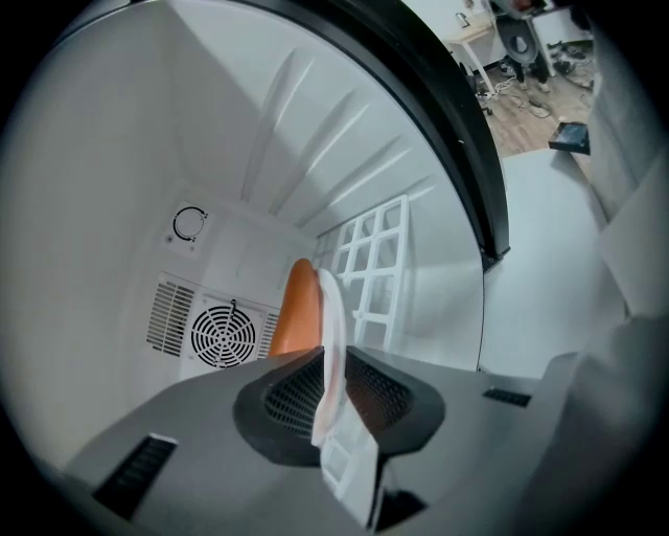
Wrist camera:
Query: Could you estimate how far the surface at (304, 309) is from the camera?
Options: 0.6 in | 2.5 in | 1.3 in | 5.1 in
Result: 5.1 in
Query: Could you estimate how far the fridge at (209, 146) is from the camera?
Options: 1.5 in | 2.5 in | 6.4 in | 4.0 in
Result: 4.0 in
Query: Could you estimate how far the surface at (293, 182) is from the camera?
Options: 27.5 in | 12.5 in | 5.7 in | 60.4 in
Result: 5.7 in
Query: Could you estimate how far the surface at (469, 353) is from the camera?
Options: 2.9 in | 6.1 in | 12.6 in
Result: 6.1 in
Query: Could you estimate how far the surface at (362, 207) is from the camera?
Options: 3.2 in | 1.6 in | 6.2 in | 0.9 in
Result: 6.2 in
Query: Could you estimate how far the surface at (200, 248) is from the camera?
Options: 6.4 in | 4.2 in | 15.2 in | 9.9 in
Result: 6.4 in
